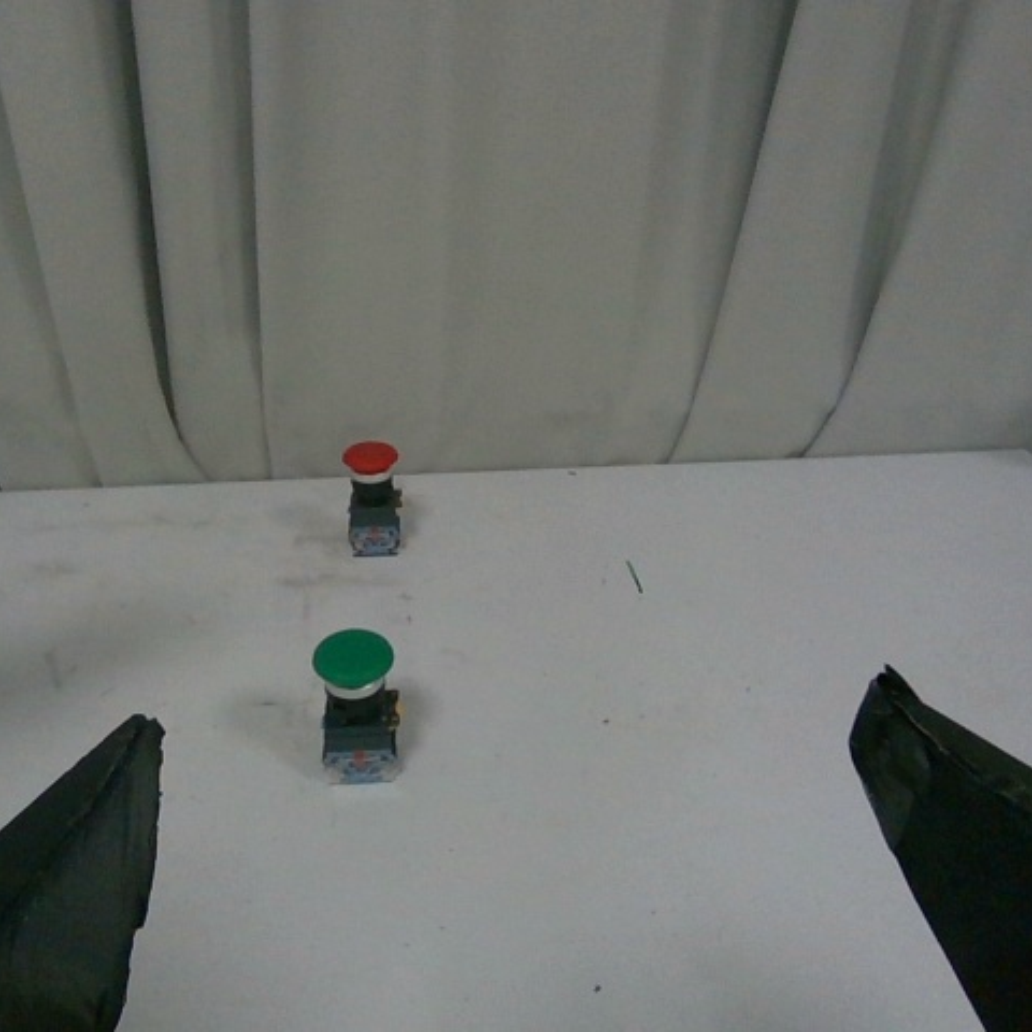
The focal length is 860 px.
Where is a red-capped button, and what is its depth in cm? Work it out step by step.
Location: (370, 456)
Endpoints: (342, 459), (396, 459)
Apparent size = 396 - 342 = 54 px
Physical size ≈ 3.7 cm
Distance = focal length · physical size / apparent size = 860 · 3.7 / 54 = 58.9 cm
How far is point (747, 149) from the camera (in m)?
0.577
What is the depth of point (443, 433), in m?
0.684
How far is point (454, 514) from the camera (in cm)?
65.6
